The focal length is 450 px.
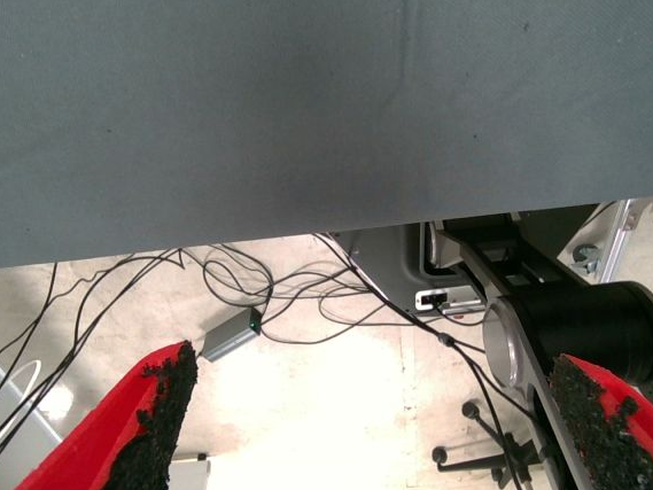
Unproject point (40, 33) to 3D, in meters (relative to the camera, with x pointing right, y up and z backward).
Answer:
(-0.106, 0.078, -0.168)

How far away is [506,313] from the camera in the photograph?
1.680 ft

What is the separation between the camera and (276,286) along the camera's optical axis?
4.573ft

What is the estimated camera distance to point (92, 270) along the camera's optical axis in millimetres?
1320

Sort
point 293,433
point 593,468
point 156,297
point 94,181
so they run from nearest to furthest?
1. point 593,468
2. point 94,181
3. point 156,297
4. point 293,433

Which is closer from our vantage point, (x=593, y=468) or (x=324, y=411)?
(x=593, y=468)

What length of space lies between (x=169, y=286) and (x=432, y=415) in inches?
47.12

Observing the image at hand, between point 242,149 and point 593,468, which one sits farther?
point 242,149

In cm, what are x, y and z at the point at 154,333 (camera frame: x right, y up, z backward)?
(-57.5, -29.6, -148.7)

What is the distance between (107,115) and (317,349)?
4.748 feet

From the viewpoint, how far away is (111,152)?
196 millimetres

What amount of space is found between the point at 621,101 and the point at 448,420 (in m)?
1.902

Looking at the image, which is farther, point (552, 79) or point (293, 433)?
point (293, 433)

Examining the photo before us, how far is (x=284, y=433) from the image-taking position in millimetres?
1860

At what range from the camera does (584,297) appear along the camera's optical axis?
51.4 cm

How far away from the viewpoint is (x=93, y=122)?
0.187 metres

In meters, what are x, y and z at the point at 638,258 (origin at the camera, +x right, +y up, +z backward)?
(0.996, -0.044, -1.392)

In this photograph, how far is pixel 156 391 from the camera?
0.255 feet

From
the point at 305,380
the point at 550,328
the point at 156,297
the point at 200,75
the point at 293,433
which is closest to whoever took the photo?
the point at 200,75

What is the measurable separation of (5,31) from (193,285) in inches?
49.57

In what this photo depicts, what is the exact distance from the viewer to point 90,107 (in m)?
0.184

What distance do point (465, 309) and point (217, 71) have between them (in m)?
0.939

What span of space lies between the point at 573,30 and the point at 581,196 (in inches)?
3.20
